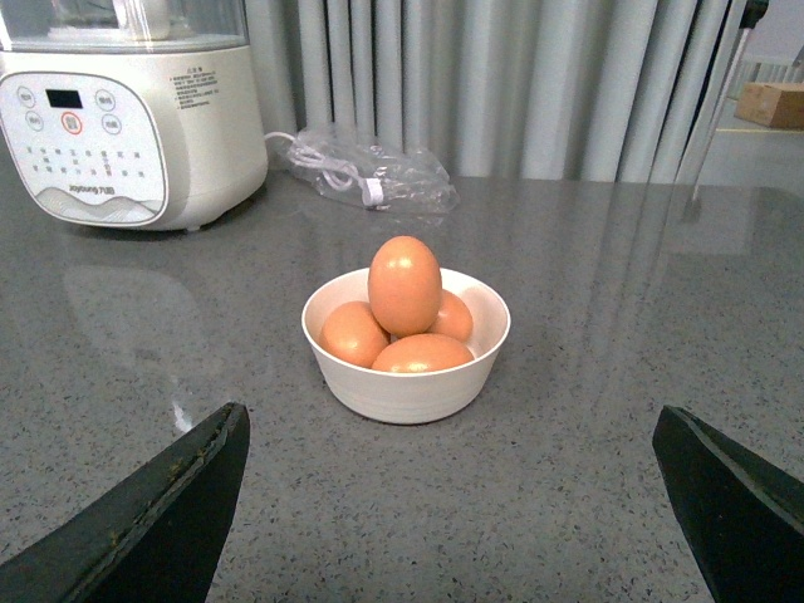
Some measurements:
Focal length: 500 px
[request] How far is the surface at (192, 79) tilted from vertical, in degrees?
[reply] about 4 degrees
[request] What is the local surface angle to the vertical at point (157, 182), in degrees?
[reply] about 2 degrees
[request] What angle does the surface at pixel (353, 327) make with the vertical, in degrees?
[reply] about 79 degrees
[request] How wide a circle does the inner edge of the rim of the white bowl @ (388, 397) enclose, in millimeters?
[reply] about 111mm
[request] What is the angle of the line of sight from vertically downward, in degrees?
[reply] about 60 degrees
